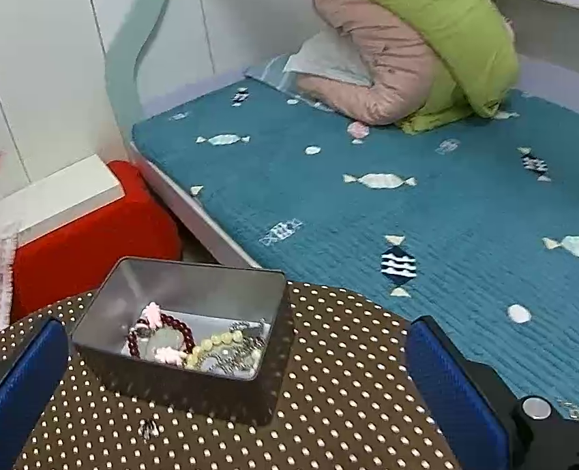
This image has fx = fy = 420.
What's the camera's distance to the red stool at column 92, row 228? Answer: 45.4 inches
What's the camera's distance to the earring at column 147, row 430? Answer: 11.0 inches
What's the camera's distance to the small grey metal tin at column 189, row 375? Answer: 9.8 inches
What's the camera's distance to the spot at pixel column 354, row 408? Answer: 11.2 inches
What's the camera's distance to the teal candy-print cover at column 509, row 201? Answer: 34.8 inches
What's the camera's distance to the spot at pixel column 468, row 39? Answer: 40.0 inches
